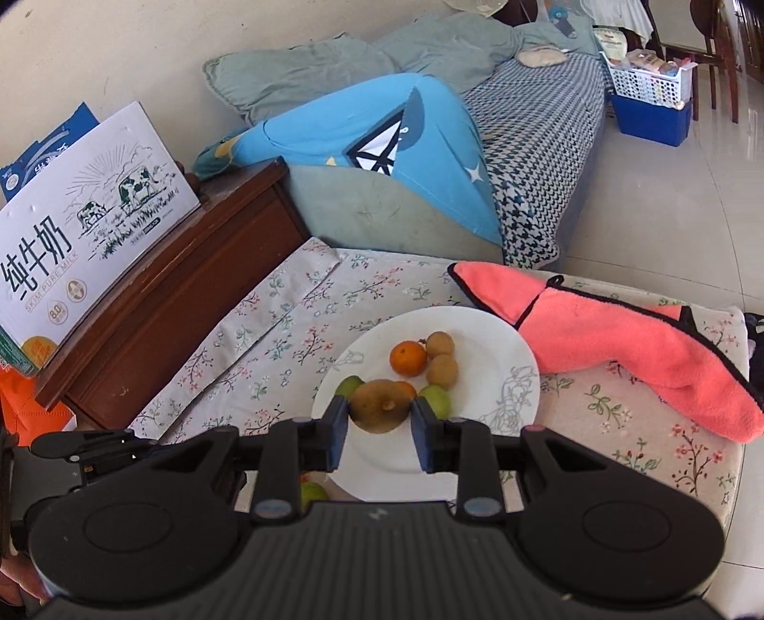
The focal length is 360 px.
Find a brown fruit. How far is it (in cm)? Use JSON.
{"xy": [379, 412], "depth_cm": 13.8}
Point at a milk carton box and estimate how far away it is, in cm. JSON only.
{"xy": [81, 248], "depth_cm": 34.3}
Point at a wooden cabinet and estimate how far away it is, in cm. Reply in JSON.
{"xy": [167, 305], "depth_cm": 41.5}
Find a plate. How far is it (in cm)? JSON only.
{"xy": [482, 334], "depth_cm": 31.9}
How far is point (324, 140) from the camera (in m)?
0.418
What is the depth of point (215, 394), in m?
0.428
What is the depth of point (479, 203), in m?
0.378
